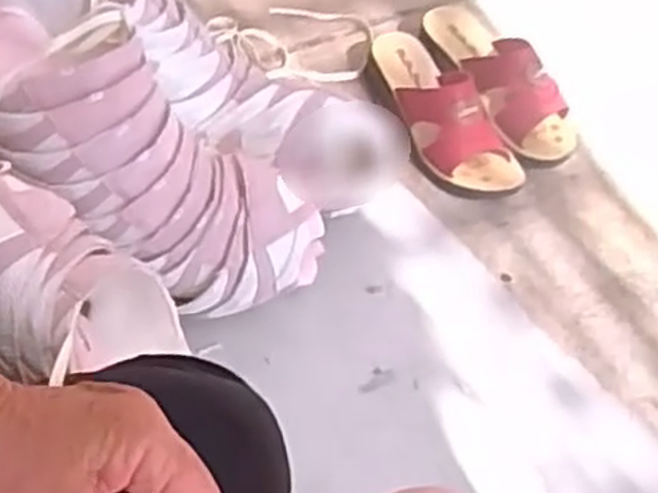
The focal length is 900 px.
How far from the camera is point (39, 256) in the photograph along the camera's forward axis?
52.4 centimetres

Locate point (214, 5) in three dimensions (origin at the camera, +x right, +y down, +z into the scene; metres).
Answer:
(-0.138, -0.278, 1.077)

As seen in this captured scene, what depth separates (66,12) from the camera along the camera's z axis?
74.1cm

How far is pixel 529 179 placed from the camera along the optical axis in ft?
3.31

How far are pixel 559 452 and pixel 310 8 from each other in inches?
22.62

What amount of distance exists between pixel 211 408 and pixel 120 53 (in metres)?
0.39

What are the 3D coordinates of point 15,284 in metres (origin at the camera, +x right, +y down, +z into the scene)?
(-0.186, 0.022, 0.512)

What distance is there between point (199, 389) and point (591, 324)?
0.61 metres

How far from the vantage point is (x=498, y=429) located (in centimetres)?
84.7

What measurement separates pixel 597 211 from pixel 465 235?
15.5 cm

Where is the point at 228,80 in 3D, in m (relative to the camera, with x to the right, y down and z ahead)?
(-0.096, -0.152, 0.851)

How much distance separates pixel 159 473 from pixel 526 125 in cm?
79.5

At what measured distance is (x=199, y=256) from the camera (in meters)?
0.76

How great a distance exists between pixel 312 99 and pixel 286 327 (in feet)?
0.69

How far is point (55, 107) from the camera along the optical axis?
0.67 m

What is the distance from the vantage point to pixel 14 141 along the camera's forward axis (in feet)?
2.21

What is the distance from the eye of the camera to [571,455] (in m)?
0.85

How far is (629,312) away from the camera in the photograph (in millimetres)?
956
